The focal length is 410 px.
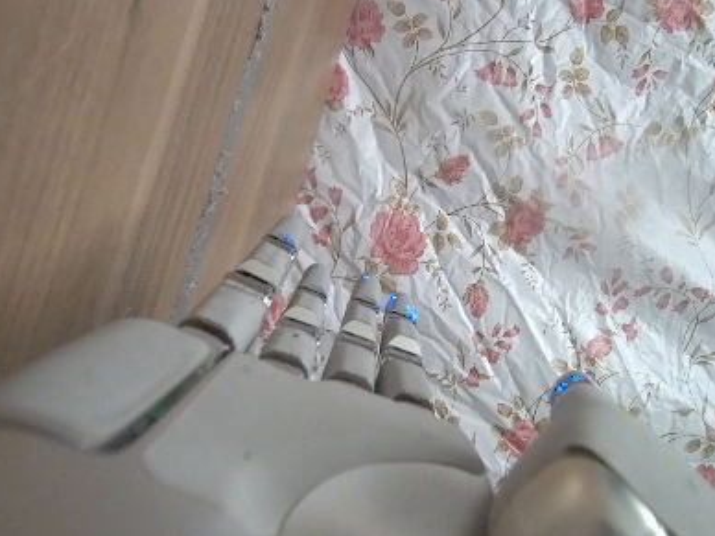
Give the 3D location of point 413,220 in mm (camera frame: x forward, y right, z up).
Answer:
(550, 79, 58)

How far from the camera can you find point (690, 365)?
539 millimetres

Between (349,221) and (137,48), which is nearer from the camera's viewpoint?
(137,48)

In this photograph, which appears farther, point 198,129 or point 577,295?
point 577,295

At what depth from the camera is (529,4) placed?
0.532 metres

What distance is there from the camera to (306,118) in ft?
1.578

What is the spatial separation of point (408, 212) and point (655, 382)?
41.0cm

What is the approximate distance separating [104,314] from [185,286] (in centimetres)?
7.9

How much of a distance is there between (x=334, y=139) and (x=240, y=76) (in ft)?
0.926

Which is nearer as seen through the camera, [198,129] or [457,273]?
[198,129]

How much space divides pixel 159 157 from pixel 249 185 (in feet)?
0.459

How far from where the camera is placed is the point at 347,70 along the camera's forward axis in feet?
1.833

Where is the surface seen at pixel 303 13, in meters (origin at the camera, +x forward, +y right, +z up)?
(0.365, -0.043, 0.199)

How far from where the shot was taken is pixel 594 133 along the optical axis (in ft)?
1.760

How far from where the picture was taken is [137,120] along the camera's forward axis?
189mm

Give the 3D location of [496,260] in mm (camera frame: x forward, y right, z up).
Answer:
(547, 193, 9)

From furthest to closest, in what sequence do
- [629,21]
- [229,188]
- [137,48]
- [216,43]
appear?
[629,21] → [229,188] → [216,43] → [137,48]

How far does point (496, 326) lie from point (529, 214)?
0.148m

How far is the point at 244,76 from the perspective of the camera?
0.926 ft

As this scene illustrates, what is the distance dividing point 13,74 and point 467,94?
0.501 m

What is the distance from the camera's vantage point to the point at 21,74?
0.132 m

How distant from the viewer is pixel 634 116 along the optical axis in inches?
21.02

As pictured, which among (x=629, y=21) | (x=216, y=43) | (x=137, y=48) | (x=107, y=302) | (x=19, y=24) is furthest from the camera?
(x=629, y=21)
